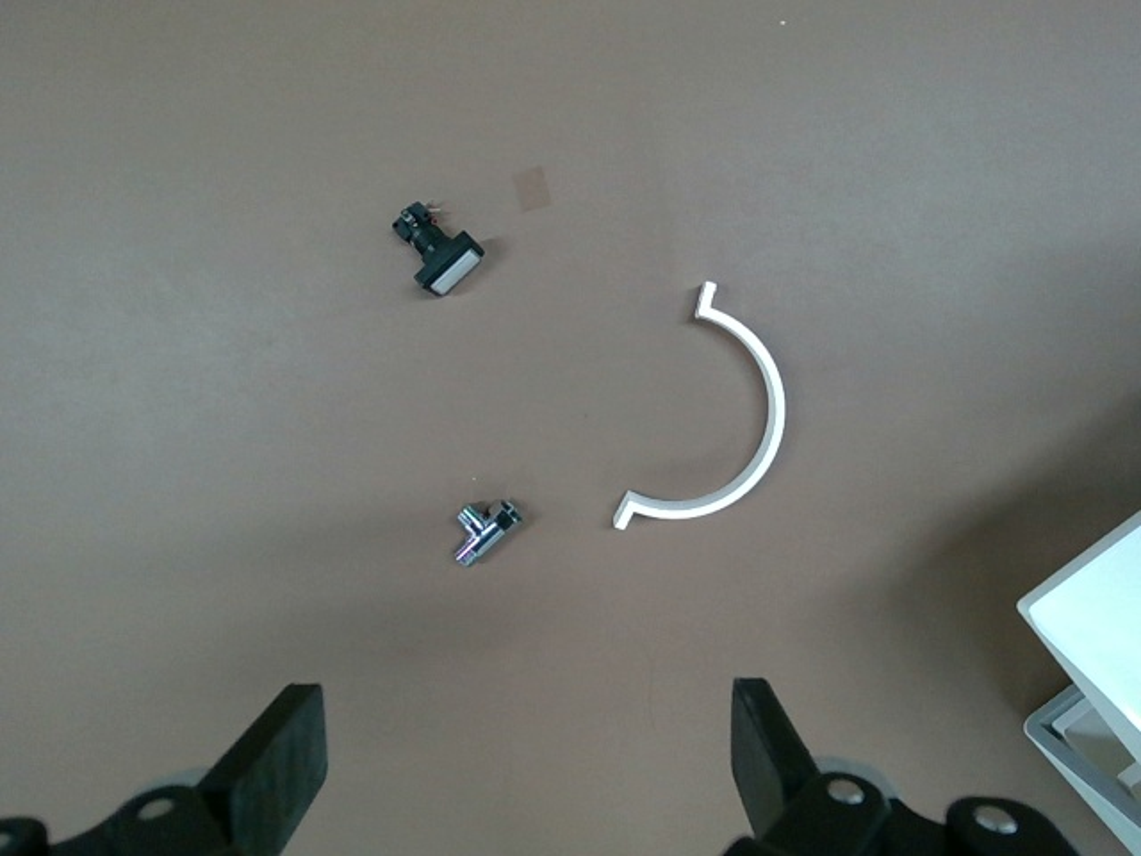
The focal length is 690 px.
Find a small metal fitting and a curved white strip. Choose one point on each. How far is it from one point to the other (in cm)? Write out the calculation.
Small metal fitting: pixel (489, 526), depth ≈ 52.5 cm
Curved white strip: pixel (667, 509), depth ≈ 51.7 cm
Offset across the image ≈ 13.5 cm
Depth offset = 52.5 − 51.7 = 0.8 cm
Straight-line distance = √(offset across the image² + depth offset²) = √(13.5² + 0.8²) = 13.5 cm
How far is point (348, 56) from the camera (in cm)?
50.5
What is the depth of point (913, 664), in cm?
54.0
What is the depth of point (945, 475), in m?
0.52
